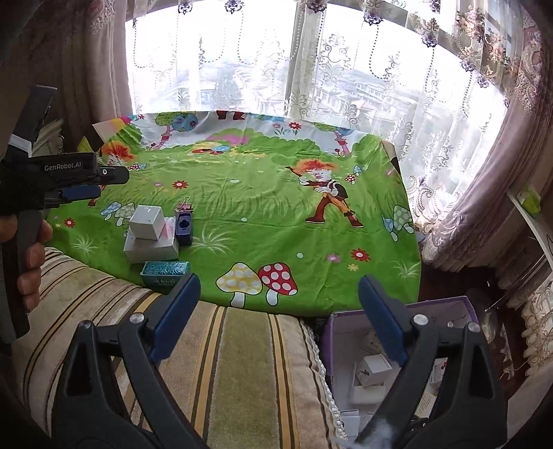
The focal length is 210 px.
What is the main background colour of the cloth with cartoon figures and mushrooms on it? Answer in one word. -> Green
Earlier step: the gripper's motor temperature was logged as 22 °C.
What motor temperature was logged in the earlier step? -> 22 °C
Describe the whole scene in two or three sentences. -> A table by a bright window with lace curtains is covered with a cartoon-print cloth, and a few small boxes are grouped on its left side. A striped padded surface is in the foreground, with an open bin holding white boxes to its right. Dark gripper jaws reach in from the bottom, and a hand holds another dark device at the left edge.
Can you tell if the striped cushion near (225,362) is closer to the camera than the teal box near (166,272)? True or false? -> True
